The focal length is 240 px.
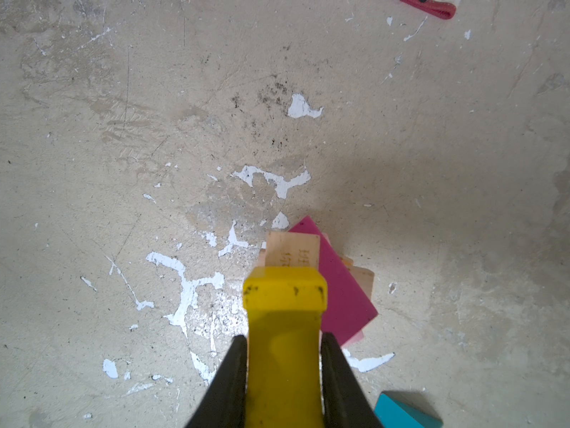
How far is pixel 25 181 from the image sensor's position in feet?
0.70

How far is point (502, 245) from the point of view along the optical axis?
214mm

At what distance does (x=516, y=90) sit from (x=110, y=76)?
368mm

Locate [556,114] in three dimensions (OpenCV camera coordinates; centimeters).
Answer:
(24.2, -8.4, 21.9)

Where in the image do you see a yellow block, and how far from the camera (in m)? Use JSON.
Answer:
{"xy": [284, 296], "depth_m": 0.081}

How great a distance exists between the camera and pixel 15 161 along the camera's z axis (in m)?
0.21

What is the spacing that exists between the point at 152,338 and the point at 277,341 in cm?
18.3

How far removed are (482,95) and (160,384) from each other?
37.2 centimetres

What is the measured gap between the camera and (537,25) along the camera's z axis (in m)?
0.22

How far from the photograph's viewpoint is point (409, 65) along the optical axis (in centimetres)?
21.9

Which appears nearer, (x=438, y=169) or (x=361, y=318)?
(x=361, y=318)

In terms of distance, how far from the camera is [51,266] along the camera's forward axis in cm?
21.0

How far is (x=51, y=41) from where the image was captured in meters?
0.22

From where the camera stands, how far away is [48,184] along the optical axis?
213mm

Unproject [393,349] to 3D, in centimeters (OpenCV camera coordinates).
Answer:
(9.4, 10.9, 21.0)

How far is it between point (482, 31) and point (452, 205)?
5.98 inches

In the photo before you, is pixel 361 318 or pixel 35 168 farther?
pixel 35 168
